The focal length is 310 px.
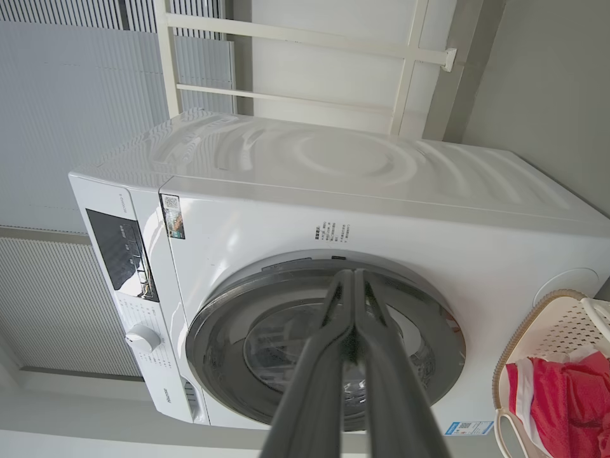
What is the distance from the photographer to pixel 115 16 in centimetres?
110.4

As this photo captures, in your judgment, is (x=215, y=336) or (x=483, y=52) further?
(x=483, y=52)

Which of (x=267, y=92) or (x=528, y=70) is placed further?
(x=267, y=92)

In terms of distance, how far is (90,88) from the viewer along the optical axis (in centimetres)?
121.0

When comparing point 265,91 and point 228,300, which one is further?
point 265,91

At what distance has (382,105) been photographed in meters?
1.238

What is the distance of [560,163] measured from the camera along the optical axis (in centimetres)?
60.7

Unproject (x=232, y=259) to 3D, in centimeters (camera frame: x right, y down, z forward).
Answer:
(-10.1, 4.4, 45.2)

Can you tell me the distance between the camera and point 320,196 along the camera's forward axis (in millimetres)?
436

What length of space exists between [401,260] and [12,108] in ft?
5.003

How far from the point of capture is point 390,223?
1.370 ft

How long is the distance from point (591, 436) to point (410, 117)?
116.3cm

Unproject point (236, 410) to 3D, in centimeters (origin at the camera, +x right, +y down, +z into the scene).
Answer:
(-13.0, 34.4, 57.7)

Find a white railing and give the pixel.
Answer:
(295,35)

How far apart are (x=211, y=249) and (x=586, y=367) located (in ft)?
1.986

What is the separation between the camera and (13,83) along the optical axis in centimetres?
120.7

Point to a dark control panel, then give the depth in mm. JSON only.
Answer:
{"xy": [122, 254], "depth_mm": 487}

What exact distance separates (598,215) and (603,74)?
0.271m

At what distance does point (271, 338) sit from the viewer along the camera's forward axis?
54.1 cm
